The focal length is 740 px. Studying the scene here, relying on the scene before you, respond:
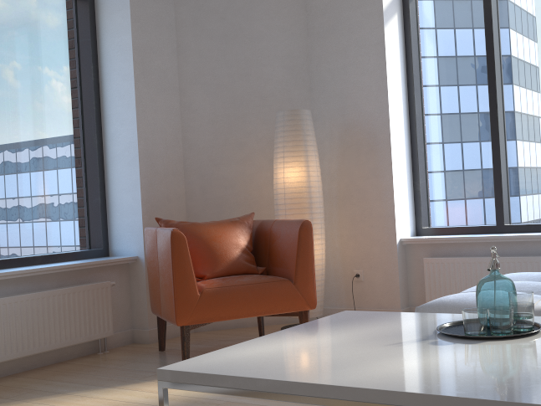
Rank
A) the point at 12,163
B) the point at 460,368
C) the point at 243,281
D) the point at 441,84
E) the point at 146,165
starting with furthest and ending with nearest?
the point at 441,84, the point at 146,165, the point at 12,163, the point at 243,281, the point at 460,368

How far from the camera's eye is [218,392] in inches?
77.8

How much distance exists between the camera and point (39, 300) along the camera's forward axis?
445 cm

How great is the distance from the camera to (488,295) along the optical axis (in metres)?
2.36

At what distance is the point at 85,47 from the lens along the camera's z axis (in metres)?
5.30

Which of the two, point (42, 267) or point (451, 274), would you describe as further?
point (451, 274)

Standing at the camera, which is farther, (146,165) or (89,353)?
(146,165)

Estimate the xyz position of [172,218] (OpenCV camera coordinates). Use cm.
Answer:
(-70, 11, 536)

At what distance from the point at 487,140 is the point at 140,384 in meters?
3.03

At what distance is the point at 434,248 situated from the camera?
5.27 meters

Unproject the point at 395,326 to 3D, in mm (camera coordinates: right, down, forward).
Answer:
(428, 425, 2529)

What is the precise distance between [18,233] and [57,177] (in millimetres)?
494

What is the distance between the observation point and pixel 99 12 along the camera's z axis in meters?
5.29

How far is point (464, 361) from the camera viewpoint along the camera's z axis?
193 centimetres

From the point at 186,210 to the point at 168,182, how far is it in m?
0.27

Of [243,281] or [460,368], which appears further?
[243,281]

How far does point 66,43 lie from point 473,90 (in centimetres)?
293

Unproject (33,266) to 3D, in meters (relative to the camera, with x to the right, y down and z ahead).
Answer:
(-1.47, 0.39, 4.66)

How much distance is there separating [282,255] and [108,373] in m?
1.21

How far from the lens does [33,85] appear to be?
16.4ft

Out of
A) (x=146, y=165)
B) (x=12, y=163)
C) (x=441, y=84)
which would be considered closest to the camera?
(x=12, y=163)

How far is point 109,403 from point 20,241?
1709 millimetres

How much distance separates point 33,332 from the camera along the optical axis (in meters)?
4.41
